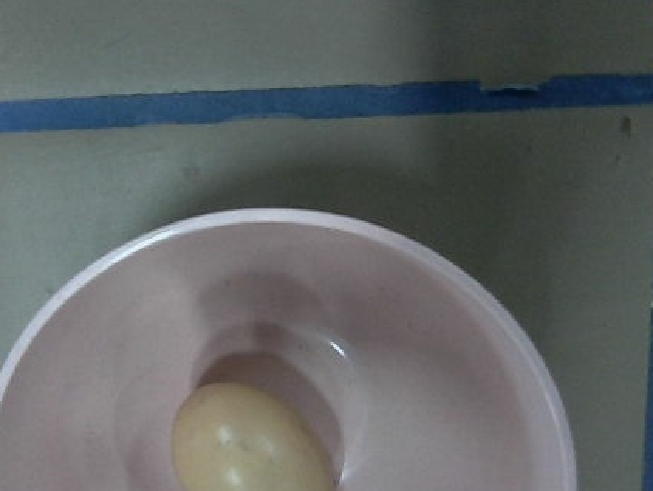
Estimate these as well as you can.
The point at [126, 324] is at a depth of 0.209 m.
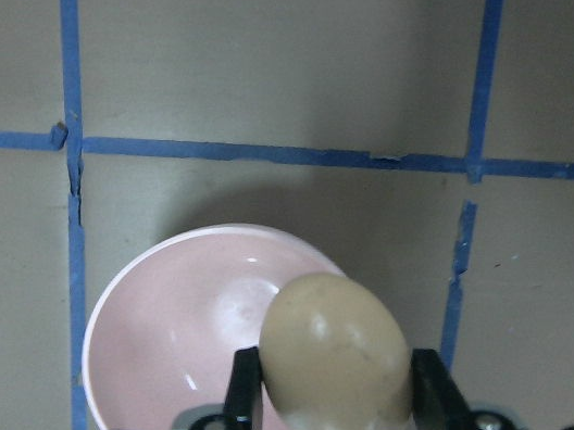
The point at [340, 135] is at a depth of 0.296 m.
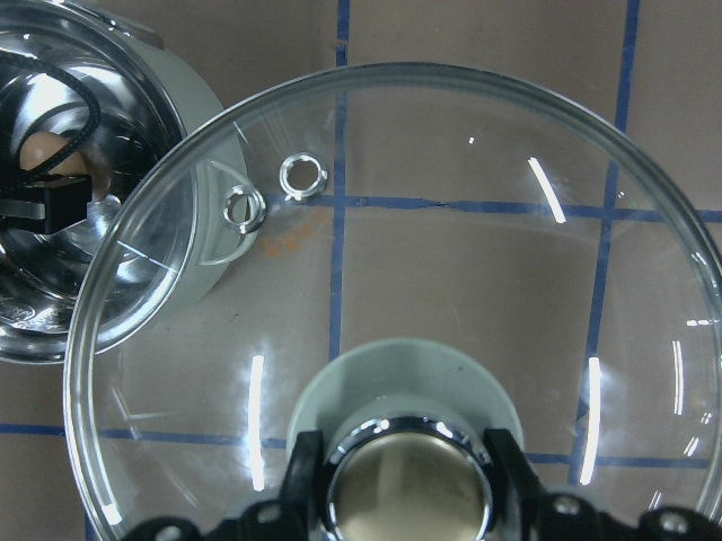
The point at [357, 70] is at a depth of 0.192 m.
